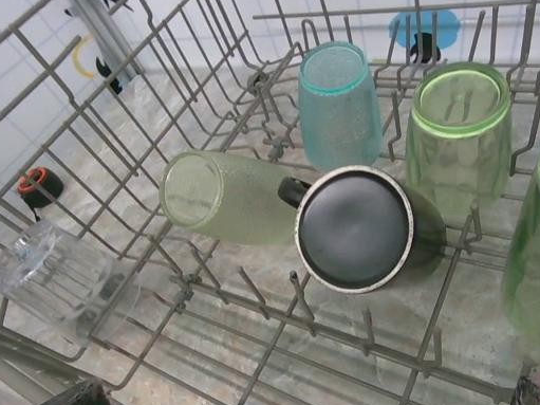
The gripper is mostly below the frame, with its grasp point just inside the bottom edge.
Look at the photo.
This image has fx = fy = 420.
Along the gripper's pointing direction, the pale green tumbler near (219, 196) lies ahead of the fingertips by 211 mm.
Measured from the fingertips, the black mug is 172 mm away.
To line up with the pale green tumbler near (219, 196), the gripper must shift left.
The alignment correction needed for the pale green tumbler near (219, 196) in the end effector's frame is 62 mm left and 22 mm down.
